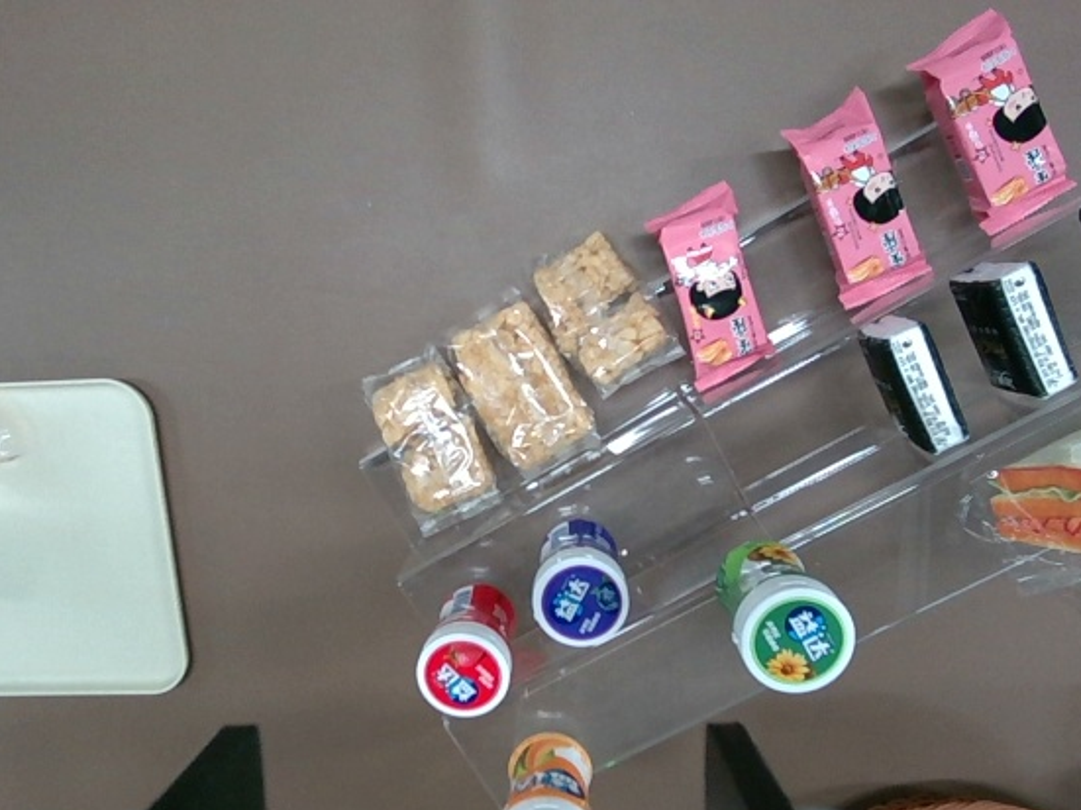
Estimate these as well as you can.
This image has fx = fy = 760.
Suppose the green gum moved straight down the image without any sideways drift. Would it end up in the right half of the frame? -> Yes
If this photo were flipped left to right, would the blue-lidded bottle @ (581, 591) appear to the right or left of the green gum? -> Right
